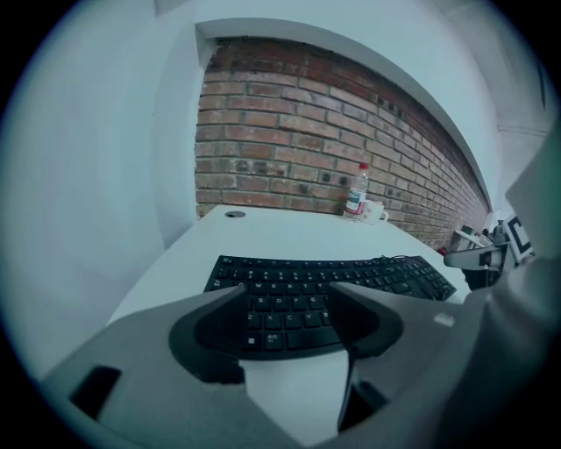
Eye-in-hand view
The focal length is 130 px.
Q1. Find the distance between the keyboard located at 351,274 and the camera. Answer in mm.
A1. 172 millimetres

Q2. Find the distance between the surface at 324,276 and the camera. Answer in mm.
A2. 166 millimetres

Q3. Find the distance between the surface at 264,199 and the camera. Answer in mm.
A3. 494 millimetres

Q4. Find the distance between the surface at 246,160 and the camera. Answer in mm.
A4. 434 millimetres

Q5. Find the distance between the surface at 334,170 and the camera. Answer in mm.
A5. 482 millimetres

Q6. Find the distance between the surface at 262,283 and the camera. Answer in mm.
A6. 145 millimetres

